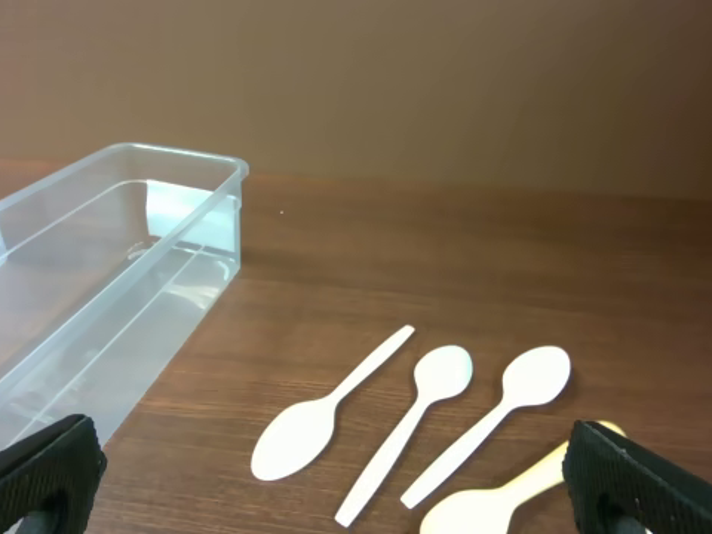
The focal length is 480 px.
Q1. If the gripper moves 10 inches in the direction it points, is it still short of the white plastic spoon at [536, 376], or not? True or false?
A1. False

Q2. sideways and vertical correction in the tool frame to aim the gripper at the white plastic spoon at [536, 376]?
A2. 14.2 centimetres right / 14.0 centimetres down

